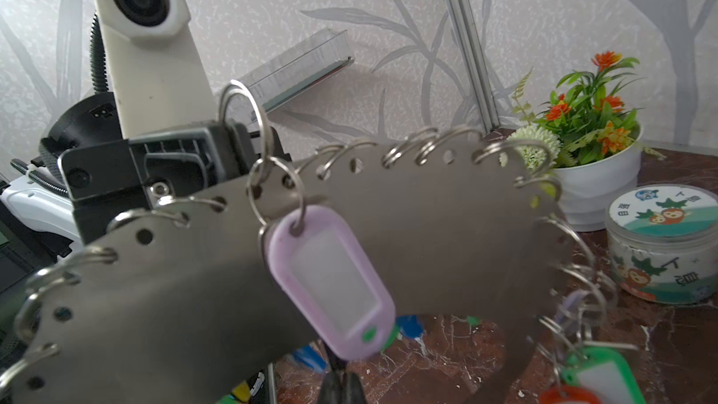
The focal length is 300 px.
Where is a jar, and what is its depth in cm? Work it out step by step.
Pixel: (666, 222)
Opposite edges: (659, 302), (670, 184)
Size in pixels = sqrt((670 - 659)**2 + (302 - 184)**2) = 119 px
Real size ~ 11.6 cm
Distance from the camera = focal length * real size / size in pixels = 300 * 11.6 / 119 = 29.2 cm
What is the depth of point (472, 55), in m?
0.75
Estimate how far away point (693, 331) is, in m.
0.29
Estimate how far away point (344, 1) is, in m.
0.66
